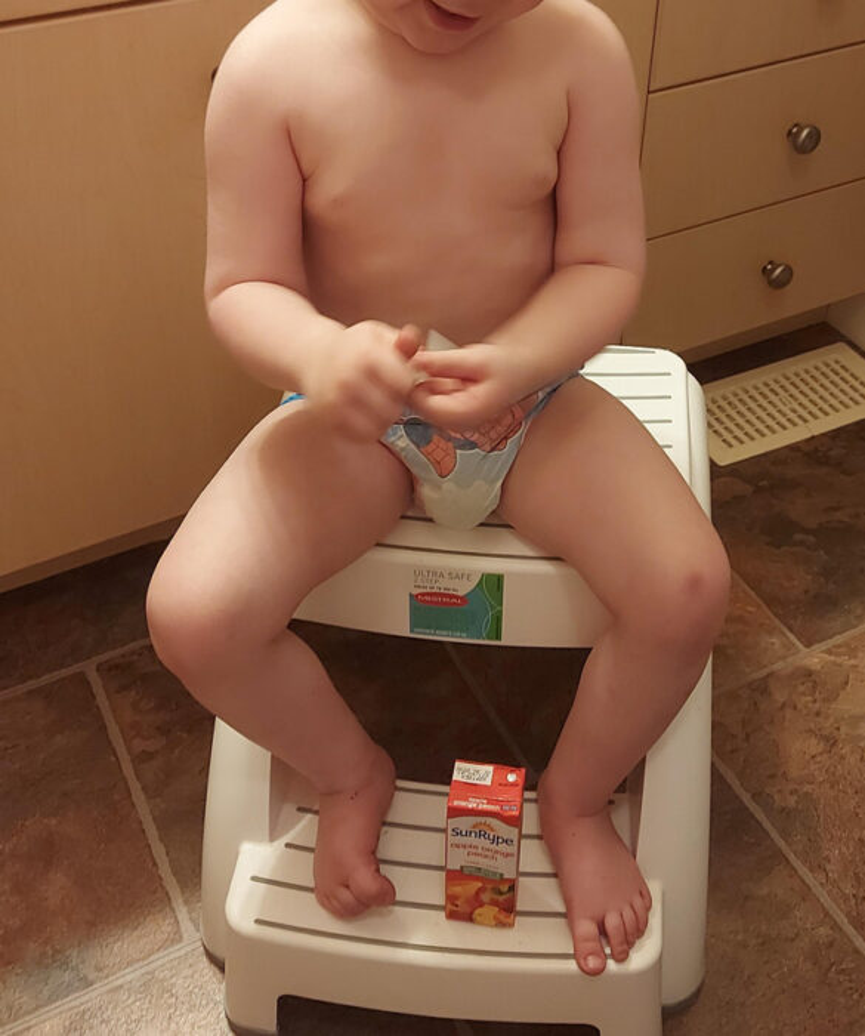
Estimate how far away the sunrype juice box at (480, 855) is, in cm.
77.2
